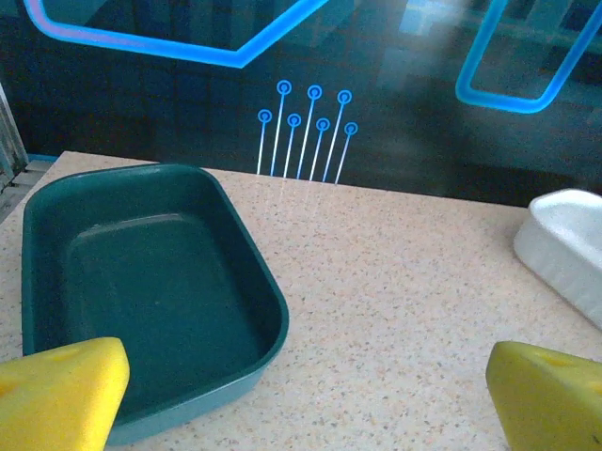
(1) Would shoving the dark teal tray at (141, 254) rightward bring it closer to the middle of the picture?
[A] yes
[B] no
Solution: [A] yes
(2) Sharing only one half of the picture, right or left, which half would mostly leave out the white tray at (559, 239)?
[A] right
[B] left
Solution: [B] left
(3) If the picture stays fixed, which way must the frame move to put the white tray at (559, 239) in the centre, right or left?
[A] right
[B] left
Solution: [A] right
